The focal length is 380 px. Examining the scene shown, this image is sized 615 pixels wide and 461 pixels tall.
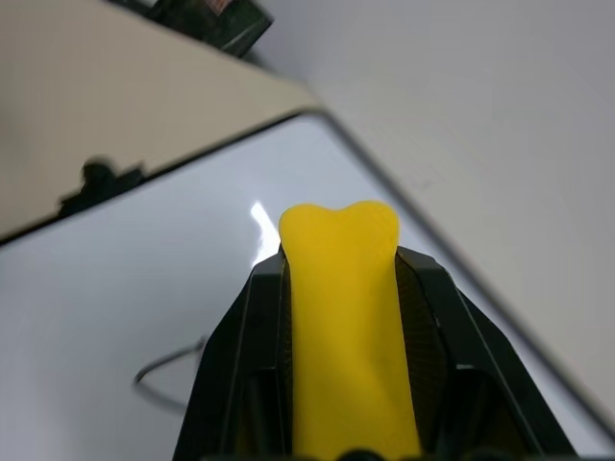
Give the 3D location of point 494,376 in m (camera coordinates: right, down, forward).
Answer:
(0.030, 0.023, 0.060)

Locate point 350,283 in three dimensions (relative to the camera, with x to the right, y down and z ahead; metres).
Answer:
(0.012, 0.013, 0.093)

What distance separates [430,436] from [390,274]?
38 mm

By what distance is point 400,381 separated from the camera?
0.08 meters

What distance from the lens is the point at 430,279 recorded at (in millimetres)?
79

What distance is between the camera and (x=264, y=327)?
0.07 meters

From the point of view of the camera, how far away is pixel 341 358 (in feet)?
0.27

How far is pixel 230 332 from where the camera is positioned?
0.07 meters

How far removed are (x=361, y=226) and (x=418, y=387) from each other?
44mm

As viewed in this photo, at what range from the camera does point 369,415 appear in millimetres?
77

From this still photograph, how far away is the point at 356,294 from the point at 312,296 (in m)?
0.01

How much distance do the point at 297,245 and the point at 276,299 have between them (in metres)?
0.03

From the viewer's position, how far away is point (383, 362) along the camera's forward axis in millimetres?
82

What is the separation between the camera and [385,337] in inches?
3.38

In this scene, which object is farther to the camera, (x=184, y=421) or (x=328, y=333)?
(x=328, y=333)

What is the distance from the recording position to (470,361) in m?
0.06

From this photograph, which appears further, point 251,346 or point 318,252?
point 318,252

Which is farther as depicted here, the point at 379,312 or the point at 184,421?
the point at 379,312

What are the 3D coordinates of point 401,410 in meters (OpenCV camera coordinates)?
(0.020, 0.037, 0.078)

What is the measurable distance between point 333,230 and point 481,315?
0.04 meters
